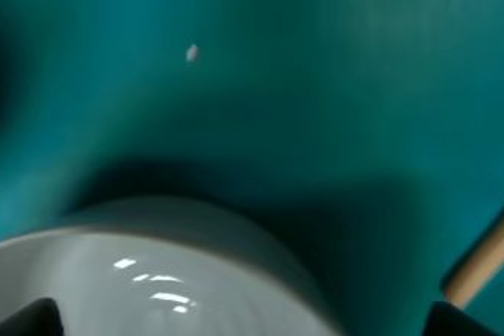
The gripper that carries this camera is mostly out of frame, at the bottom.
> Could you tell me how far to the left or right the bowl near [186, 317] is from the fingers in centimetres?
1.7 centimetres to the left, approximately.
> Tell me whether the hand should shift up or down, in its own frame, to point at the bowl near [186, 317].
Move the gripper down.
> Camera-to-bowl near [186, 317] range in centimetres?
Roughly 14.9 centimetres.
